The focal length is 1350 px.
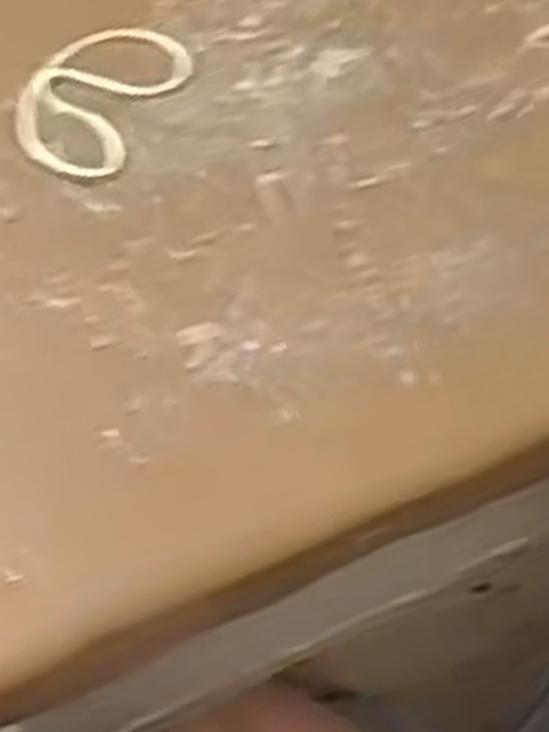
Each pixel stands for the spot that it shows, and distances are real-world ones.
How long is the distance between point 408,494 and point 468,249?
8.7 centimetres

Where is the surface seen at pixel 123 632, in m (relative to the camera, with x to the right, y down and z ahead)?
(-0.040, 0.071, 0.352)

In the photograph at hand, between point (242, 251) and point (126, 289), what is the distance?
1.52 inches

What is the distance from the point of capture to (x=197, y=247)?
0.42 m

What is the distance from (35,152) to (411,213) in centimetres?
12.0

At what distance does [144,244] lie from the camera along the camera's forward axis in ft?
1.37

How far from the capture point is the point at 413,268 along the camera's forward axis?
423 mm

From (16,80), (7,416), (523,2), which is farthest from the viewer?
(523,2)

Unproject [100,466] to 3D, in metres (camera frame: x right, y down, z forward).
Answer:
(-0.048, 0.028, 0.371)

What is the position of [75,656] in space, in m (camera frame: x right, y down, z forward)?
(-0.052, 0.077, 0.347)

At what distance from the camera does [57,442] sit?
37.3cm

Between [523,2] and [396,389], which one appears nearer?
[396,389]

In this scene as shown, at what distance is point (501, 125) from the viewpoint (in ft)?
1.52

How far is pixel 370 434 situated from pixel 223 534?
0.05 metres

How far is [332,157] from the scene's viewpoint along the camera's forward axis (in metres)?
0.45

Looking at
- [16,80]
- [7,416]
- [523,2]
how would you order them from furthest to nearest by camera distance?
1. [523,2]
2. [16,80]
3. [7,416]

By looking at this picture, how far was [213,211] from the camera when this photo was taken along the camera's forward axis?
1.403 feet

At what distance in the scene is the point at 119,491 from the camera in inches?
14.47

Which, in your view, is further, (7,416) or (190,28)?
(190,28)

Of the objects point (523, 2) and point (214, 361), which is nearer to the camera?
point (214, 361)

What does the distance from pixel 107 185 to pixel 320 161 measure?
6.9 centimetres

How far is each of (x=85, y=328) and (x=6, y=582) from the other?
8.5cm

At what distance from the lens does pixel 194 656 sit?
41.2 cm
